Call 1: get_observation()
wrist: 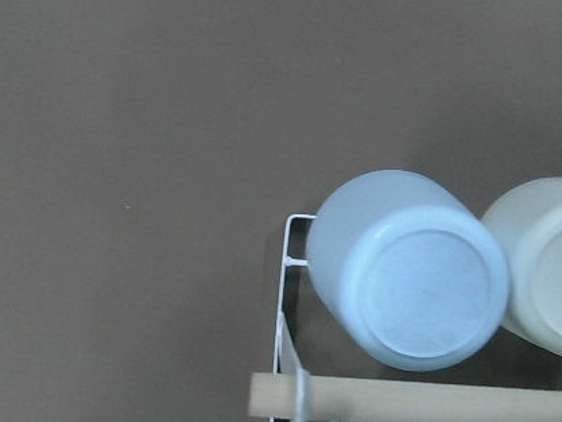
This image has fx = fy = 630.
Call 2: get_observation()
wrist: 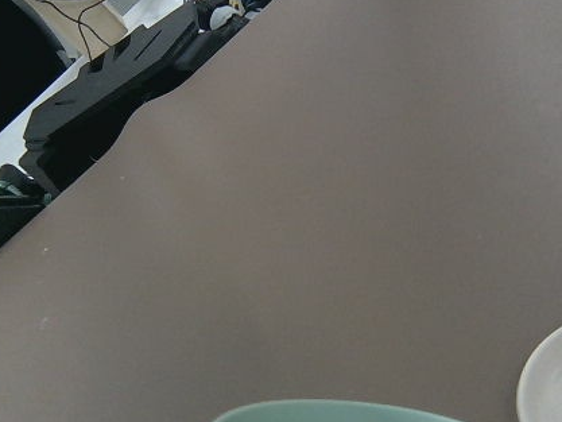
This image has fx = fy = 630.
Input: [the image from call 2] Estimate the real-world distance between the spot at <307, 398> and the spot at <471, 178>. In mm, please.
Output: As the crow flies, the spot at <307, 398> to the spot at <471, 178> is 154mm.
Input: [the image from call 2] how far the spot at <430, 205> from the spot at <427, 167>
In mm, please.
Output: The distance separating the spot at <430, 205> and the spot at <427, 167> is roughly 31mm.
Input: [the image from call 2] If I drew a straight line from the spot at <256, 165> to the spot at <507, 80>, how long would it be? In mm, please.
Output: The direct distance between the spot at <256, 165> and the spot at <507, 80> works out to 195mm.
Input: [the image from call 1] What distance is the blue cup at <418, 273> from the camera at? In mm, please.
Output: Judging by eye, the blue cup at <418, 273> is 233mm from the camera.
